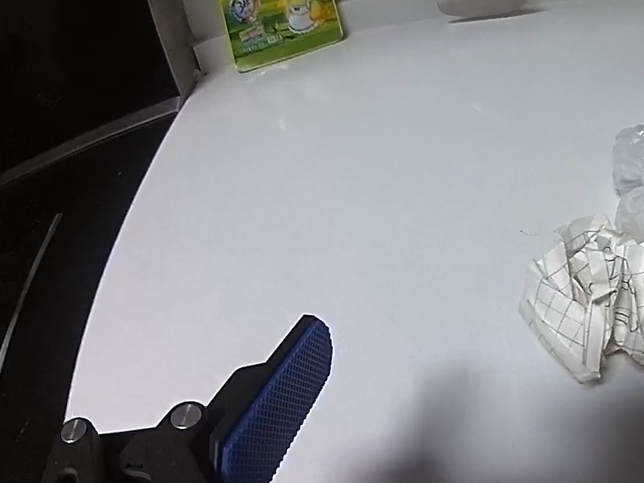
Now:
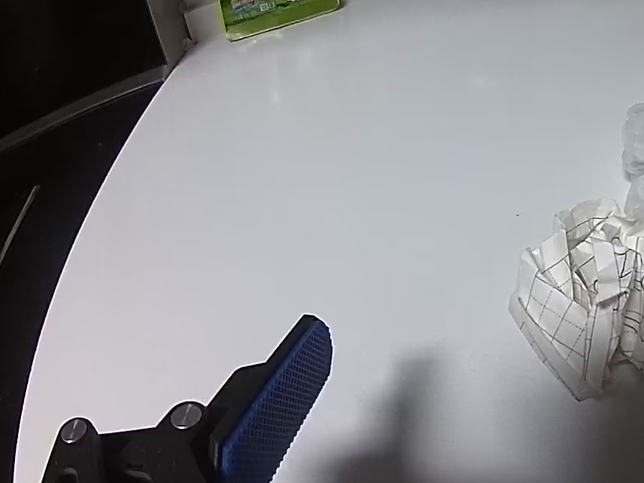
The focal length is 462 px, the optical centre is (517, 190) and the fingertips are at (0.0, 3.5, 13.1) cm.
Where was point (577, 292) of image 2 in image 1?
[576, 293]
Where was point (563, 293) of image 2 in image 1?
[564, 294]
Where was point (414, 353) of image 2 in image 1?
[433, 361]
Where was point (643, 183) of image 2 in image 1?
[630, 198]
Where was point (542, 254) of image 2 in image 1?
[545, 263]
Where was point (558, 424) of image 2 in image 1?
[564, 409]
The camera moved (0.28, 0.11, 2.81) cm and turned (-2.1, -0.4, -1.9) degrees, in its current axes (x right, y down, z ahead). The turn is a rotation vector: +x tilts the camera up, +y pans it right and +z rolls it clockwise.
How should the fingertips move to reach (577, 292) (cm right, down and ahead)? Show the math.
Same point in image 1: (576, 293)
Lens distortion: small
Without the rotation = (576, 293) rotated by (2.1, 0.4, 1.9) degrees = (576, 277)
Shift in y = 277 - 292 = -15 px
Pixels from centre = 277 - 190 = 87 px
Depth = (focal length * move down - pixels from centre * move ahead) / shift = (462 * 0.11 - 87 * 2.81) / (-15) = (50.82 - 244.47) / (-15) = -193.65 / (-15) = 12.9 cm
Right of the camera = (x - centre x) * depth / focal length = (577 - 517) * 12.9 / 462 = 1.7 cm
Down from the camera = (y - centre y) * depth / focal length = (292 - 190) * 12.9 / 462 = 2.8 cm
Offset = (right, down, depth) - fingertips = (1.7, 2.8, 12.9) - (0.0, 3.5, 13.1) = (1.7, -0.7, -0.2) cm
Would closing now pinch that exact spot? yes
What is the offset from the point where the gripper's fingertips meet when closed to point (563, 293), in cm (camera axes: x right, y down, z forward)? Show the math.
Same point in image 1: (564, 294)
Lens distortion: small
Without the rotation = (564, 294) rotated by (2.1, 0.4, 1.9) degrees = (564, 278)
Shift in y = 278 - 293 = -15 px
Pixels from centre = 278 - 190 = 88 px
Depth = (focal length * move down - pixels from centre * move ahead) / shift = (462 * 0.11 - 88 * 2.81) / (-15) = (50.82 - 247.28) / (-15) = -196.46 / (-15) = 13.1 cm
Right of the camera = (x - centre x) * depth / focal length = (563 - 517) * 13.1 / 462 = 1.3 cm
Down from the camera = (y - centre y) * depth / focal length = (293 - 190) * 13.1 / 462 = 2.9 cm
Offset = (right, down, depth) - fingertips = (1.3, 2.9, 13.1) - (0.0, 3.5, 13.1) = (1.3, -0.6, 0.0) cm
Would closing now pinch that exact spot? yes
